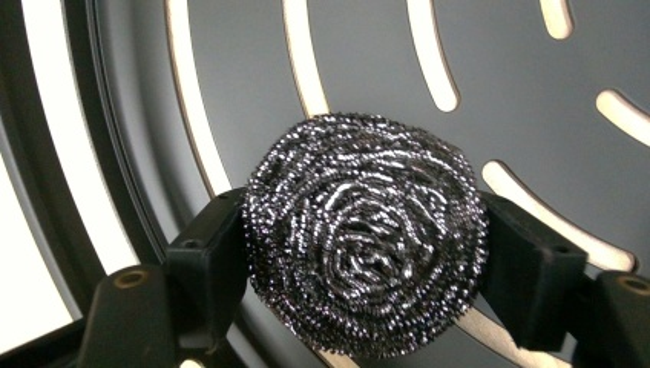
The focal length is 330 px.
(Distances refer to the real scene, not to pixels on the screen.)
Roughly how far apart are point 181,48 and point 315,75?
0.155 feet

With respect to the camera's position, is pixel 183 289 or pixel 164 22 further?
pixel 164 22

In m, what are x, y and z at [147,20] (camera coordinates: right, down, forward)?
(-0.061, -0.056, 0.114)

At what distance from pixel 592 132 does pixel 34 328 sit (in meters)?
0.209

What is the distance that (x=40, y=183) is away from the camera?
0.121m

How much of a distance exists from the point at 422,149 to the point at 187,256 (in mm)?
49

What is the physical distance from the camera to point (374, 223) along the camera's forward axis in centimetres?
6.3

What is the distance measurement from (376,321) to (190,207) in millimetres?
78

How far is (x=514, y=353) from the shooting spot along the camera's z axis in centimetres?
11.1

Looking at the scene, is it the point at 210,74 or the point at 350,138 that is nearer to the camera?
the point at 350,138

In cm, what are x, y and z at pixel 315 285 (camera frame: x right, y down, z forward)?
(-0.2, 2.0, 6.6)

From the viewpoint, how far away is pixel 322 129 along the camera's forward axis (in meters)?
0.070

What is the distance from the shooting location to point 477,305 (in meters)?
0.113

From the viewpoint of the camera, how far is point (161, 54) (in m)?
0.114

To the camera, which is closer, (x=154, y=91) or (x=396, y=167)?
(x=396, y=167)

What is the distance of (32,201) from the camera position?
0.121 metres

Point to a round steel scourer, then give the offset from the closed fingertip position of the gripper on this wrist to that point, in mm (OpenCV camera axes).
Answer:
(365, 233), offset (-1, 3, -49)

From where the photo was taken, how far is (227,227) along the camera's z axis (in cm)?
7.2
